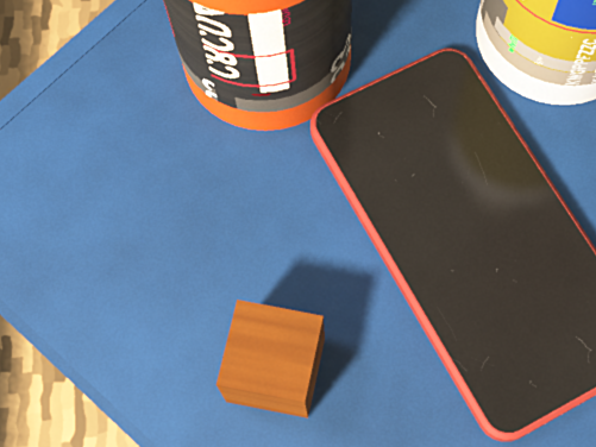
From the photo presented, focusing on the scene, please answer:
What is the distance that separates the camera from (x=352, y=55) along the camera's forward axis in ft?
1.290

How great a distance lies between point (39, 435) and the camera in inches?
38.86

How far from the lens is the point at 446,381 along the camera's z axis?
34.4 centimetres

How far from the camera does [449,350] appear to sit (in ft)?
1.115

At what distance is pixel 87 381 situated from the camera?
1.149 feet

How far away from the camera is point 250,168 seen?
377 millimetres

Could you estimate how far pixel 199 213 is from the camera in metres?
0.371
